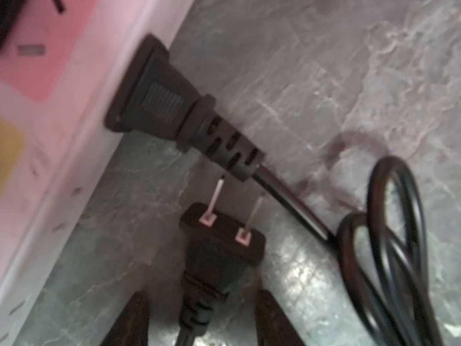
Prompt: Is it the two-prong plug at (225,248) or the black plug at (159,106) that's closer to the gripper fingers?
Options: the two-prong plug | the black plug
Response: the two-prong plug

